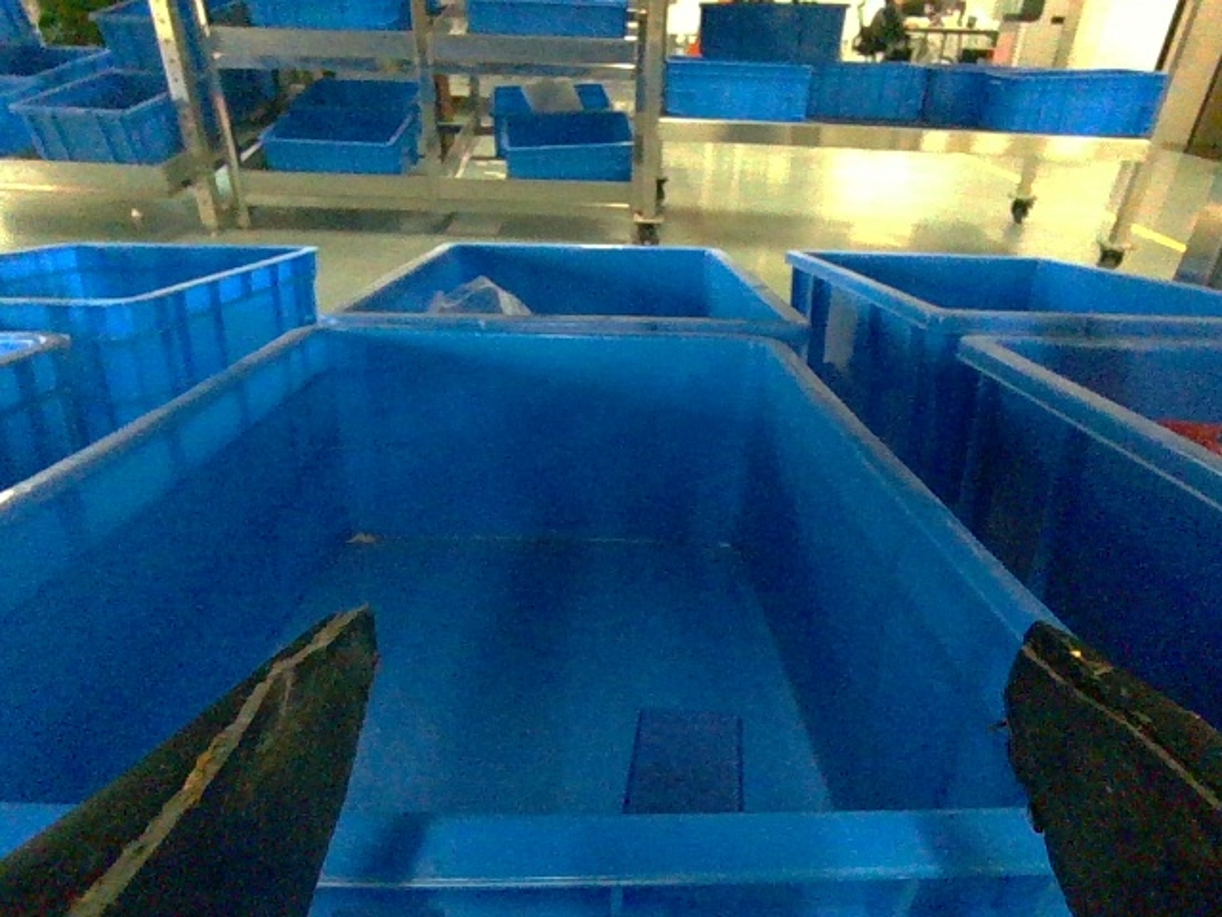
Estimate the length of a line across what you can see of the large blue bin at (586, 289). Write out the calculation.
Real span ≈ 35.8 cm
Opposite edges: (391, 276), (784, 303)
Span in the image = sqrt((784 - 391)^2 + (303 - 276)^2) = 394 px
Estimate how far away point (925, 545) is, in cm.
25.6
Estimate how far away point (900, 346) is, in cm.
62.7
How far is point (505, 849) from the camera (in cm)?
15.1
